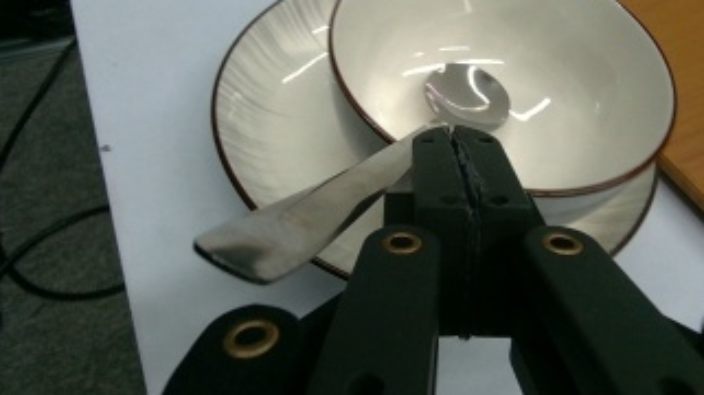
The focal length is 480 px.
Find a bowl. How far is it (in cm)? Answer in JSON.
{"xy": [477, 5], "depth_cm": 19.5}
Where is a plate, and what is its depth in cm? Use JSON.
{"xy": [292, 134], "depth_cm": 20.1}
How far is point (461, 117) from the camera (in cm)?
18.5
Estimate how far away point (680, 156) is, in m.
0.225
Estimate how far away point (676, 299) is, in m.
0.180
